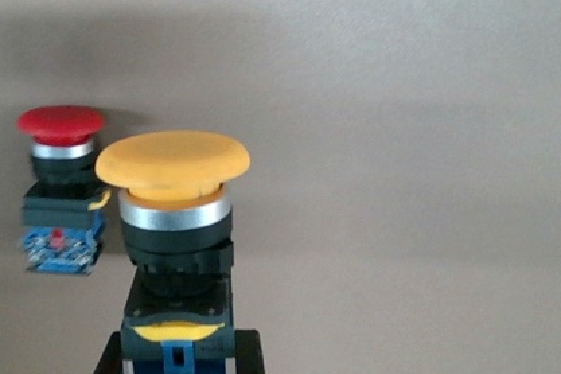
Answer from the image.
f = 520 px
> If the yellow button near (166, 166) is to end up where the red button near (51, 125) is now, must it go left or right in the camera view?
Left
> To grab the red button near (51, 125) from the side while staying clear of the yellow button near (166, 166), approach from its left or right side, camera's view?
Left
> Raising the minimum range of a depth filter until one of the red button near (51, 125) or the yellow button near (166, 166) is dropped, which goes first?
The yellow button
